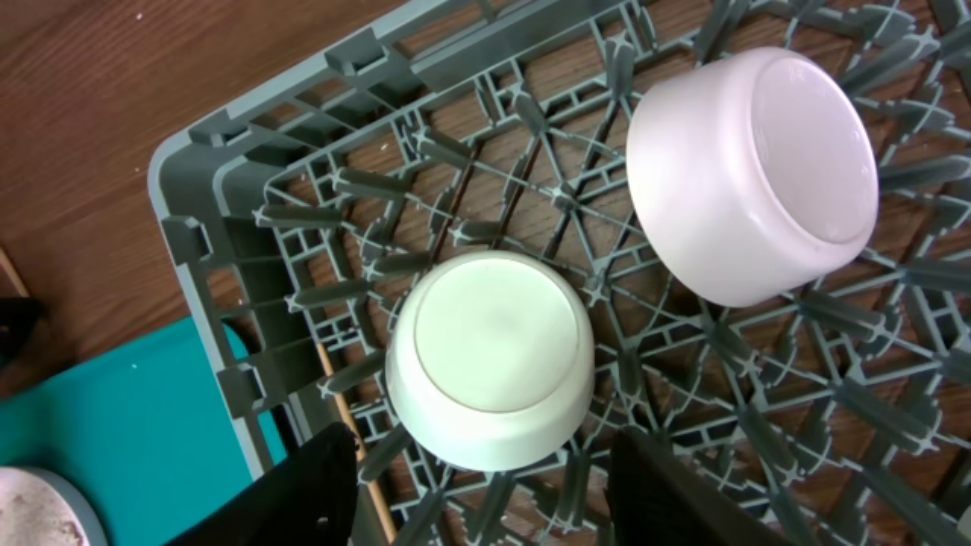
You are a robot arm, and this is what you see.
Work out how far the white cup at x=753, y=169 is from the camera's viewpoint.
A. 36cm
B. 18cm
B. 18cm
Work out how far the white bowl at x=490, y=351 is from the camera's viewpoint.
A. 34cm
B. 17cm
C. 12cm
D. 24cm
D. 24cm
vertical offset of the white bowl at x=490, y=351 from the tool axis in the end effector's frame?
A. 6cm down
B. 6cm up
A. 6cm down
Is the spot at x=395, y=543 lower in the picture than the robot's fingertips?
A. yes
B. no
A. yes
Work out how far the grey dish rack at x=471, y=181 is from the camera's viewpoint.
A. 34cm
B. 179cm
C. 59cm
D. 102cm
A. 34cm
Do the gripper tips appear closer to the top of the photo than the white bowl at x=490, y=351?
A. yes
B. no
B. no
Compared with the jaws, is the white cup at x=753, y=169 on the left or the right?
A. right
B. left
A. right
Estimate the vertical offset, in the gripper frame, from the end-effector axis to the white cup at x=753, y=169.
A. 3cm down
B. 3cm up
B. 3cm up
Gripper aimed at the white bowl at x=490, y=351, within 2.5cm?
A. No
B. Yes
A. No
